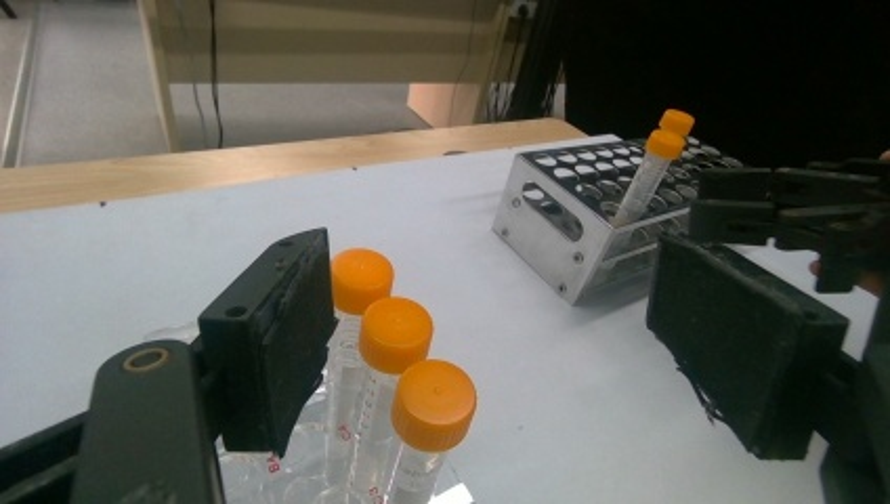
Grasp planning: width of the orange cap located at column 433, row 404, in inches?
approximately 0.8 inches
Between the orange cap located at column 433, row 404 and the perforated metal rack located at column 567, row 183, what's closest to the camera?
the orange cap
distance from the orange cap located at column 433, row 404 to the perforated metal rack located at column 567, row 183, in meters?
approximately 0.250 meters
